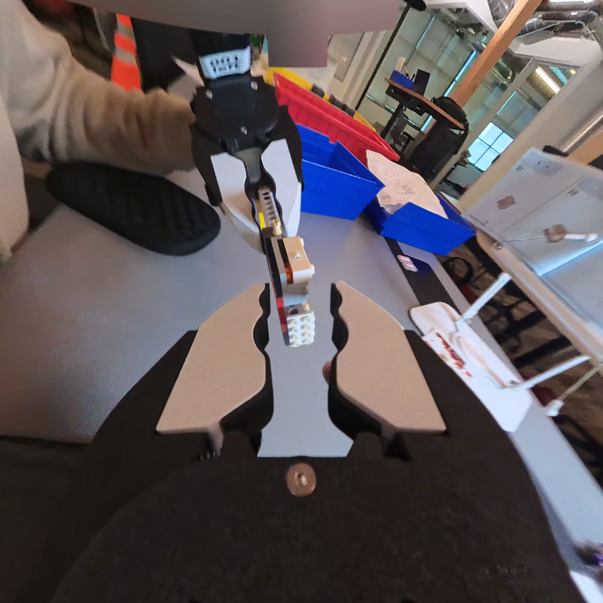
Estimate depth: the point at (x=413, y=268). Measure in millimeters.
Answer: 593mm
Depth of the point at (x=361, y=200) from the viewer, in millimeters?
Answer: 569mm
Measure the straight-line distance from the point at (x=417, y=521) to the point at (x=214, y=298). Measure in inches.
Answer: 10.7in
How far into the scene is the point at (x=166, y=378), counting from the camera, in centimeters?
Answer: 7.5cm
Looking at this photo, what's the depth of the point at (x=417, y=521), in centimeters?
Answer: 4.4cm
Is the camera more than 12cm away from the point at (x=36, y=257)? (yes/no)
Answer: yes
